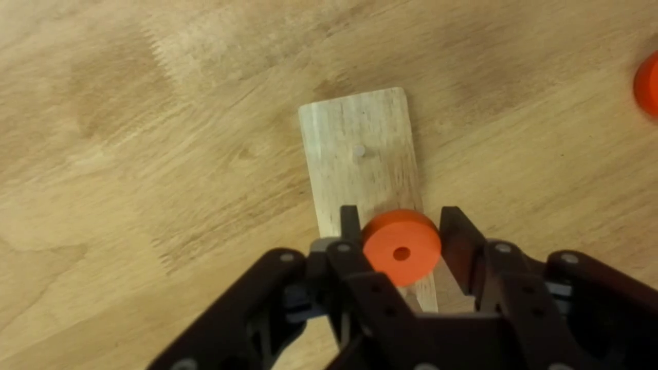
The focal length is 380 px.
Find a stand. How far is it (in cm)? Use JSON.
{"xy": [360, 189], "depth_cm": 18.5}
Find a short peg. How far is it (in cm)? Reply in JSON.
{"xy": [358, 151], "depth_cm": 18.2}
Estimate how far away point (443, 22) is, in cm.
19.2
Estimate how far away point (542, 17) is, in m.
0.190
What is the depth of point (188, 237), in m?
0.208
